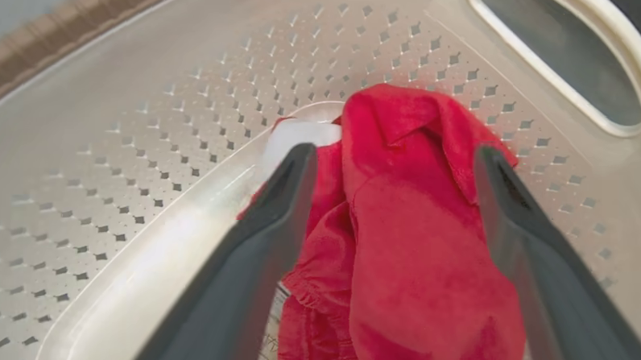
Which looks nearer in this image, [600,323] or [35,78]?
[600,323]

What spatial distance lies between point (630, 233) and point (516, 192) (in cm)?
13.2

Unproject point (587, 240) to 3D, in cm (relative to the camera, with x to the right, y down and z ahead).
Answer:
(13.7, 3.2, 18.7)

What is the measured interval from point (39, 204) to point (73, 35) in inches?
2.67

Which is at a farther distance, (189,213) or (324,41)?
(189,213)

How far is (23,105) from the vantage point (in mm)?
118

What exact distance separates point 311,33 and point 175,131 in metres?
0.076

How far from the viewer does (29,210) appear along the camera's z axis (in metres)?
0.149

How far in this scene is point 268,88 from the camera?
205mm

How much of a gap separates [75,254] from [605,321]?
0.198m

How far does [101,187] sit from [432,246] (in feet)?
0.475

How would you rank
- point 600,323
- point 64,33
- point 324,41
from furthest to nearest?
1. point 324,41
2. point 64,33
3. point 600,323

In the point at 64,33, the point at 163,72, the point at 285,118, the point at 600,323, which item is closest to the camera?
the point at 600,323

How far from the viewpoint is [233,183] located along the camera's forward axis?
0.792 feet

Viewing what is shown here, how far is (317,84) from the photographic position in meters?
0.224

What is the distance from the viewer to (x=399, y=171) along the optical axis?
0.208m

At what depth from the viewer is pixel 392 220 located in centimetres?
19.1

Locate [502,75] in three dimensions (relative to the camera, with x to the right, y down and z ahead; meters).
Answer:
(0.087, -0.050, 0.175)

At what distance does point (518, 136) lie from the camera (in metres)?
0.195

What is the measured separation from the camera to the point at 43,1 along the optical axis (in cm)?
27.7

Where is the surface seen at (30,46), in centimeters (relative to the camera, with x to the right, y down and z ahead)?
(-7.3, -3.4, 10.6)

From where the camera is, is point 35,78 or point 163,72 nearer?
point 35,78

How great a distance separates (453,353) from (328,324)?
0.078 metres
